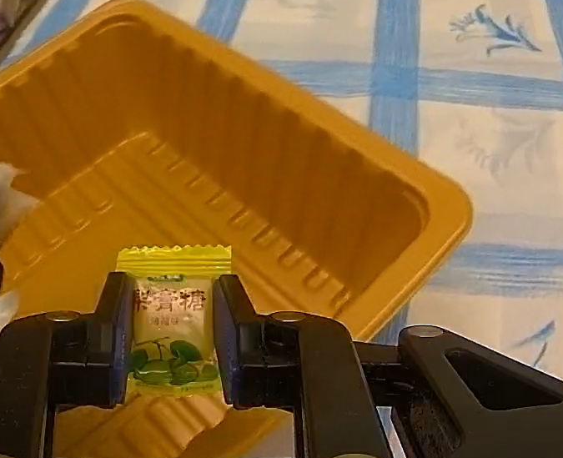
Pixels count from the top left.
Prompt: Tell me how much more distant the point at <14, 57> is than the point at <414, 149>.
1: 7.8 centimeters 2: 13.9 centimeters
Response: 1

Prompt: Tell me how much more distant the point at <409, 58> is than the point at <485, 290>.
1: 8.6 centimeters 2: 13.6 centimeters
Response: 1

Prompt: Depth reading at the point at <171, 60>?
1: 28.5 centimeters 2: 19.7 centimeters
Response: 1

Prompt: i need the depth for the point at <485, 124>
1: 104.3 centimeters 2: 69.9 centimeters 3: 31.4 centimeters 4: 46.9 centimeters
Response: 3

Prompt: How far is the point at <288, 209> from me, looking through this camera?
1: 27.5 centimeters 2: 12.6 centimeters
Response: 1

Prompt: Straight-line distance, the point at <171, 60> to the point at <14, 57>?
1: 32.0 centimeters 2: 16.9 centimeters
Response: 2

